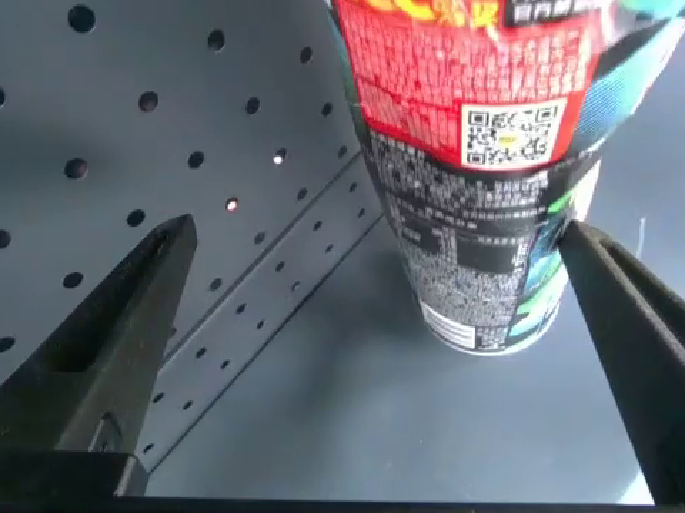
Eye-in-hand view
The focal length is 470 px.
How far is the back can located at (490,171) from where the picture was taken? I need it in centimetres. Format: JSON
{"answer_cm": 8.7}

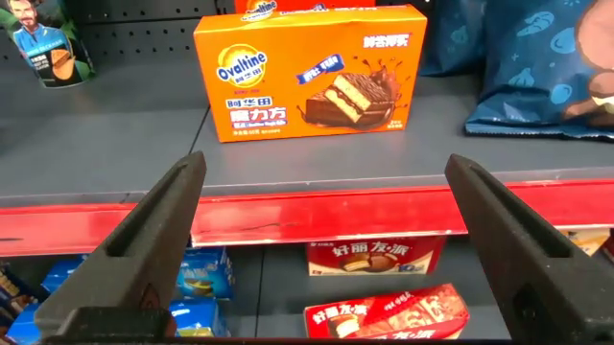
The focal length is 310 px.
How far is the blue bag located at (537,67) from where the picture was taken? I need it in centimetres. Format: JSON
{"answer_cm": 26.1}

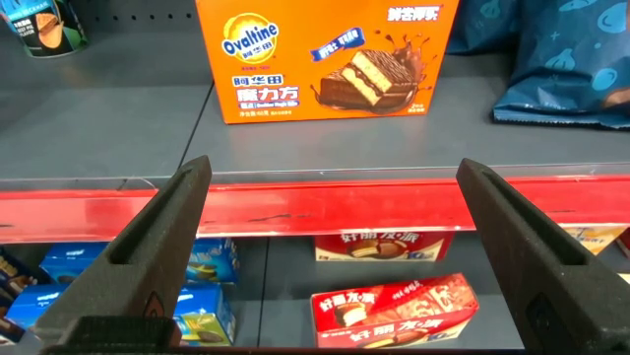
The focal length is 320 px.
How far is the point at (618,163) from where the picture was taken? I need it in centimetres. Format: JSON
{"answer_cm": 23.0}

